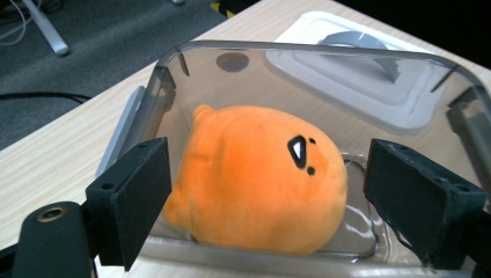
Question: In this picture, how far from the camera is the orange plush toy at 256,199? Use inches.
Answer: 6.5 in

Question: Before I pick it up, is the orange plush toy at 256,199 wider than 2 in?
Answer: Yes

